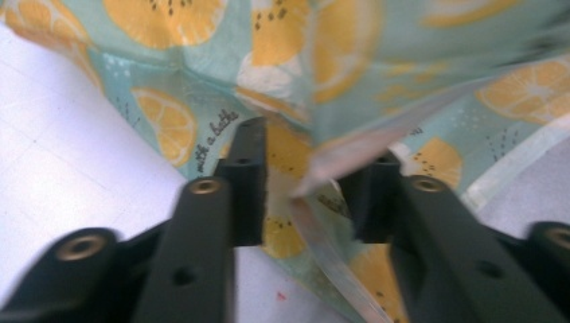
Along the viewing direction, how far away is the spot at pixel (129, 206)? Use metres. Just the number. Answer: 0.135
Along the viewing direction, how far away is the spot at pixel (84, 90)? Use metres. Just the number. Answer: 0.173
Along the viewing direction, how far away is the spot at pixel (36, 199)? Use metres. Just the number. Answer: 0.145
